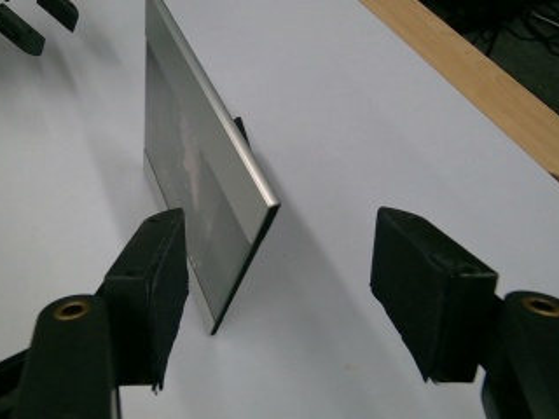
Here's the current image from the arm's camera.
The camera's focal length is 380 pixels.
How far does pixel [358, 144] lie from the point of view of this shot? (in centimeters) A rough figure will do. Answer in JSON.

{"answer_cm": 36}

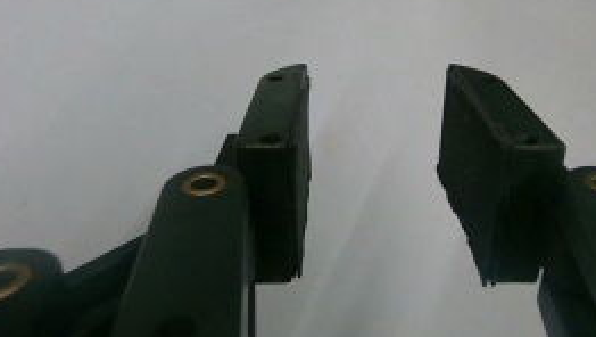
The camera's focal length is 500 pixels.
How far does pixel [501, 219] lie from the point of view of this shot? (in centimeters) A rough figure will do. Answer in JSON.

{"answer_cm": 8}

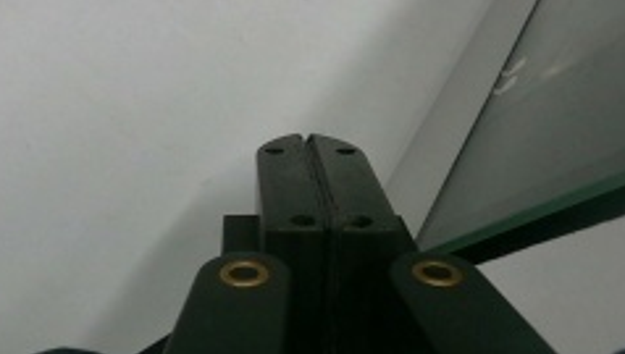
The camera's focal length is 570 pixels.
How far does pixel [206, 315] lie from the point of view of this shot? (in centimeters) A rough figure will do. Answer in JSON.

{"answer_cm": 7}

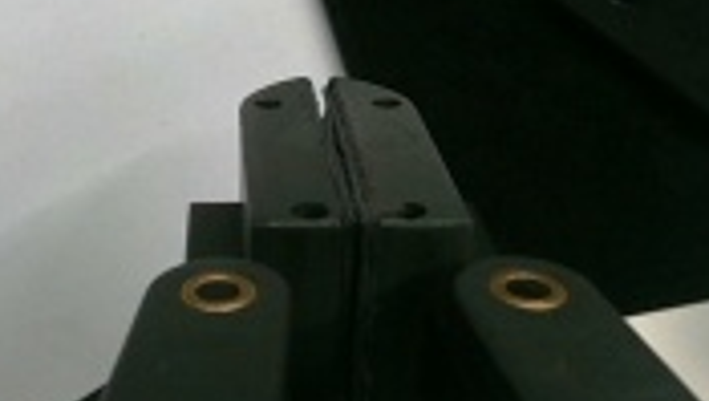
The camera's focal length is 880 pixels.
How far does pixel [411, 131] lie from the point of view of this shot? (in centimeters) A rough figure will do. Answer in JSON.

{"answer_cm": 10}

